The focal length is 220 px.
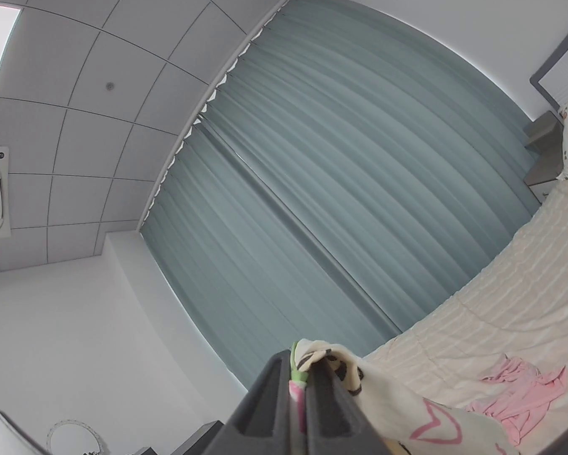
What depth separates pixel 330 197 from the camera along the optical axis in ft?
4.812

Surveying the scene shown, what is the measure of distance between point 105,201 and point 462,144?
122.62 inches

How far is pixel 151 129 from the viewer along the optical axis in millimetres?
1788

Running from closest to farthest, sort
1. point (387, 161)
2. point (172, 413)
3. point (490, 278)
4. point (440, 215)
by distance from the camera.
point (490, 278) < point (440, 215) < point (387, 161) < point (172, 413)

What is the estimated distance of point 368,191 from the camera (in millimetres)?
1350

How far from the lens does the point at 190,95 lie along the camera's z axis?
5.932ft

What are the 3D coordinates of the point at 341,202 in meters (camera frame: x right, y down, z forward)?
(0.385, -0.172, 1.433)

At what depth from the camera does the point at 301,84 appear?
1510mm

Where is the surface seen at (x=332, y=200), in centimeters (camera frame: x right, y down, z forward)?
(33.0, -18.3, 145.9)

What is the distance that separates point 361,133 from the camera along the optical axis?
134.6 centimetres

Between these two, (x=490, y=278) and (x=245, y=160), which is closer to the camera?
(x=490, y=278)

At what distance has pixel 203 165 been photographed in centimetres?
198.9

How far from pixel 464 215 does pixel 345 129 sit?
94.5 centimetres

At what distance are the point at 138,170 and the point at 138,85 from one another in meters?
0.885

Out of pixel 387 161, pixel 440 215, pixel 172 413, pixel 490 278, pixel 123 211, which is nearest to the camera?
pixel 490 278

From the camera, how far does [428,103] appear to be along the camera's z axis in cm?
113.5

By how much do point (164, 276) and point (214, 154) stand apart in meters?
1.539

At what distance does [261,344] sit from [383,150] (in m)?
1.850

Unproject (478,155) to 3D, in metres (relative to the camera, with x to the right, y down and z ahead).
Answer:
(1.188, -0.462, 1.020)

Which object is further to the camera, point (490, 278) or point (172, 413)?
point (172, 413)

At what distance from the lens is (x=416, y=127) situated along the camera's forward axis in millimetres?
1185

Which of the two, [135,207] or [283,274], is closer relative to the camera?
[283,274]

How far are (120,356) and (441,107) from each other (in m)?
3.422
